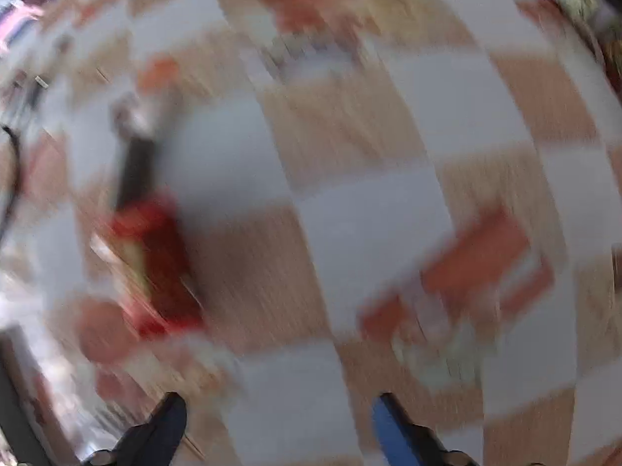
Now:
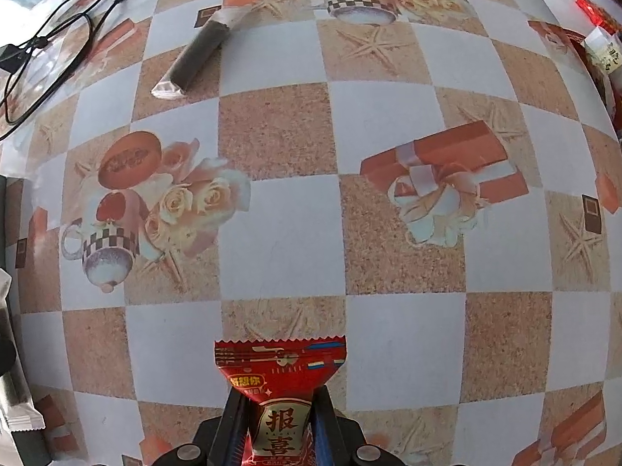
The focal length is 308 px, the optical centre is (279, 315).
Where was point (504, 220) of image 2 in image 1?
[527, 330]
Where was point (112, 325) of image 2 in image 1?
out of view
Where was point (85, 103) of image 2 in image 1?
[35, 253]
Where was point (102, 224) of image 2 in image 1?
[105, 401]
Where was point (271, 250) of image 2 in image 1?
[279, 426]
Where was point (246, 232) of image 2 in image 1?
[248, 411]
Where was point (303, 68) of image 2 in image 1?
[257, 183]
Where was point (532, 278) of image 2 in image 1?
[555, 379]
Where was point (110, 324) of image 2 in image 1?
out of view
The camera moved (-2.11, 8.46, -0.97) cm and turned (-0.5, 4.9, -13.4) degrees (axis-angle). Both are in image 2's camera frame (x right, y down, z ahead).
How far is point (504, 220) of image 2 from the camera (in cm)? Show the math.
Same point in image 1: (527, 330)
Lens distortion: too large to triangulate
Depth ≈ 13.0 cm
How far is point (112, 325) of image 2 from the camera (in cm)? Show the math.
Same point in image 1: out of view, so can't triangulate
Depth ≈ 17.9 cm
